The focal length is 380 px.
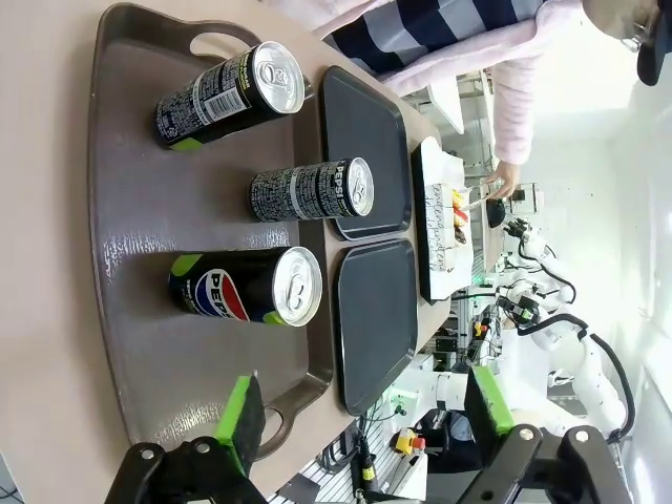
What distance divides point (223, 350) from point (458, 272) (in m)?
0.782

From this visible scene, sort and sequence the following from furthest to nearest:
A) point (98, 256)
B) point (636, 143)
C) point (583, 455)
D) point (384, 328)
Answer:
1. point (636, 143)
2. point (384, 328)
3. point (98, 256)
4. point (583, 455)

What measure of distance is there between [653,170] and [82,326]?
4.352m

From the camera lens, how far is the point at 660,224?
2867 millimetres

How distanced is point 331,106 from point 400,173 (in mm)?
277

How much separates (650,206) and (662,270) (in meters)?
0.668

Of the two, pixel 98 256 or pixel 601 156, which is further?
pixel 601 156

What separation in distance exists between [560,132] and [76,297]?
4095 mm

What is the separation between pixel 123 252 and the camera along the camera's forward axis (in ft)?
0.804

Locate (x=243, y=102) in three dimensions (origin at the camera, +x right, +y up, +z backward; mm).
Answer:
(-62, 104, -214)

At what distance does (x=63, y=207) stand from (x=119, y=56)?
124 millimetres

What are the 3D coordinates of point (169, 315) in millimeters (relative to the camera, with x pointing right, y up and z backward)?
(-140, -36, -283)

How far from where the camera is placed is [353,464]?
0.926 metres

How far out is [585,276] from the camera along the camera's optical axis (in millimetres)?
3405

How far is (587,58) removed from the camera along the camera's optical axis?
9.442ft

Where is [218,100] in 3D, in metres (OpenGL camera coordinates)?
(-0.080, 0.110, -0.219)

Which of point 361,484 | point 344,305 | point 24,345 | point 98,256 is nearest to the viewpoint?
point 24,345

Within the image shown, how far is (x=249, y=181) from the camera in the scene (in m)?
0.364

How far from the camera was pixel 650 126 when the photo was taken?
273.5 cm

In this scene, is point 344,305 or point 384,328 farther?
point 384,328

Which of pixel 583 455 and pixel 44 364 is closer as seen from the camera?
pixel 583 455

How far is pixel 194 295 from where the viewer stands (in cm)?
26.1

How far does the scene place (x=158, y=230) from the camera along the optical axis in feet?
0.891
